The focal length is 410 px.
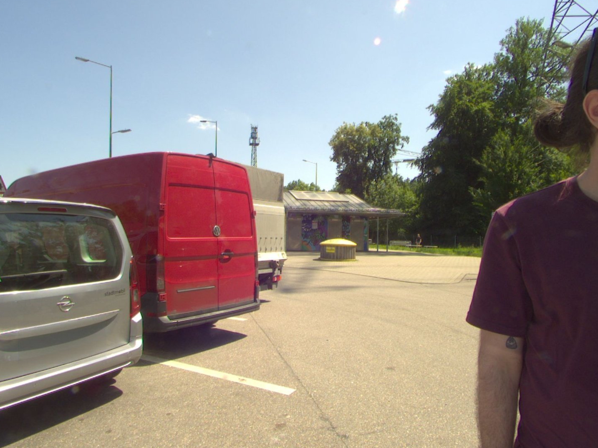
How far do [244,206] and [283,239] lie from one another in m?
3.56

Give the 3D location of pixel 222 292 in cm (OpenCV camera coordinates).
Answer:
(-105, 90, 552)

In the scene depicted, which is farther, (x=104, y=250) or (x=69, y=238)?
(x=69, y=238)

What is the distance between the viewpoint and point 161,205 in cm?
484

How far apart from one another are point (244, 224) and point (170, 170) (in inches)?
55.9

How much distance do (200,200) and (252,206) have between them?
106 cm

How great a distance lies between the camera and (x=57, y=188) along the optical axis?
6267mm

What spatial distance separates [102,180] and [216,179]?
5.18ft

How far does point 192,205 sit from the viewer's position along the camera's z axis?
5.22m

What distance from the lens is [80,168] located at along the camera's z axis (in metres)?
5.97

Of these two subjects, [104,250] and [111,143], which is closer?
[104,250]

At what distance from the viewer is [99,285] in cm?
354

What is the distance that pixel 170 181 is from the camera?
4.97 m

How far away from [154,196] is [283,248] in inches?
193

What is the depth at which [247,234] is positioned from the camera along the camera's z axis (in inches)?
239

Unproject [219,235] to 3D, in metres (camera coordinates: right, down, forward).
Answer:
(-1.09, 0.15, 5.53)

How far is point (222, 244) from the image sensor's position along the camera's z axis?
555 cm

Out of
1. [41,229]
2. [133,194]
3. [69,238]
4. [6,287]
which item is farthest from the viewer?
[133,194]

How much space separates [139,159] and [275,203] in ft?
14.7

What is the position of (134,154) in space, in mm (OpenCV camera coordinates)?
(-2131, -862, 5223)

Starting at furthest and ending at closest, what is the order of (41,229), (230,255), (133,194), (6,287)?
(230,255) > (133,194) > (41,229) > (6,287)

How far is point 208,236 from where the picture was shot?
5.39 meters

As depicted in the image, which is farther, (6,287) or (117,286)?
(117,286)
